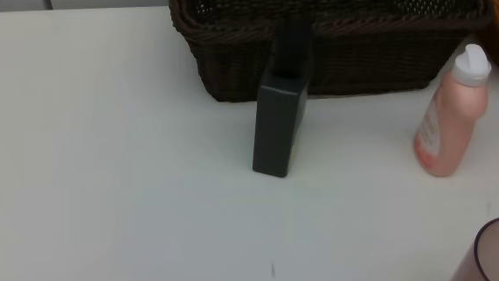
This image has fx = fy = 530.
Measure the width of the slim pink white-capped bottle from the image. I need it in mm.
Maybe 41 mm.
